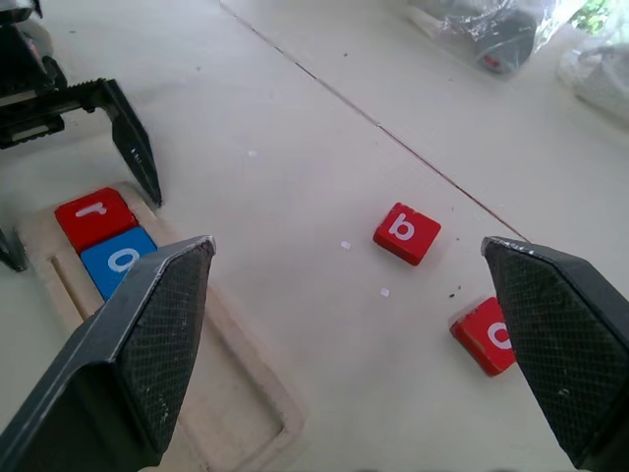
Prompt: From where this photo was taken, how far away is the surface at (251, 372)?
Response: 6.6 inches

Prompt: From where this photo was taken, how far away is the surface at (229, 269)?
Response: 8.1 inches

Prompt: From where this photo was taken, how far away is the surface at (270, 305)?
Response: 7.7 inches

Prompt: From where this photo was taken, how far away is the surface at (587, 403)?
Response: 2.5 inches

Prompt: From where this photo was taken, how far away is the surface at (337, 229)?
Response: 9.1 inches

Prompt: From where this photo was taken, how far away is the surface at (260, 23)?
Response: 14.7 inches

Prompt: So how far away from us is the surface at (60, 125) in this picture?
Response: 8.2 inches

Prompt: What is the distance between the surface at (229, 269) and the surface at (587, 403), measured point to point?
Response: 6.6 inches

